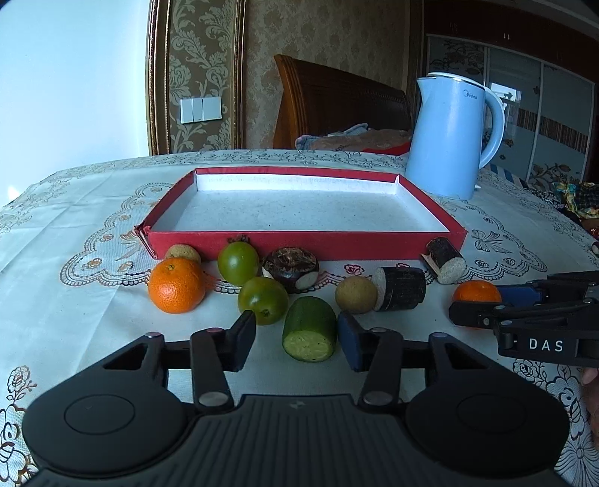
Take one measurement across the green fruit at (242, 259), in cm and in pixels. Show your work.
Actual size ≈ 3.3 cm
Opposite edges: (221, 275), (255, 250)
Apparent size = √((255 − 221)² + (275 − 250)²) = 42 px
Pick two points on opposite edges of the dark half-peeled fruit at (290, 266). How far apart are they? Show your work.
Actual size ≈ 4.3 cm
Opposite edges: (271, 252), (314, 283)
Apparent size = √((314 − 271)² + (283 − 252)²) = 53 px
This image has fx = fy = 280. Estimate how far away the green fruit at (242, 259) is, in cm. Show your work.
Distance = focal length × actual size ÷ apparent size = 280 × 3.3 ÷ 42 = 22.0 cm
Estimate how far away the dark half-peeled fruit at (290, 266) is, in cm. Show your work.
Distance = focal length × actual size ÷ apparent size = 280 × 4.3 ÷ 53 = 22.7 cm
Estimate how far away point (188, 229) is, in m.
0.293
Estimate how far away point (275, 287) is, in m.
0.184
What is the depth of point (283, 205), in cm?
35.8
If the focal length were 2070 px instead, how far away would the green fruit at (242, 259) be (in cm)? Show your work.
Distance = focal length × actual size ÷ apparent size = 2070 × 3.3 ÷ 42 = 162.6 cm
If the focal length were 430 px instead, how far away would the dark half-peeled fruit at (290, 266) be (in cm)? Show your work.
Distance = focal length × actual size ÷ apparent size = 430 × 4.3 ÷ 53 = 34.9 cm
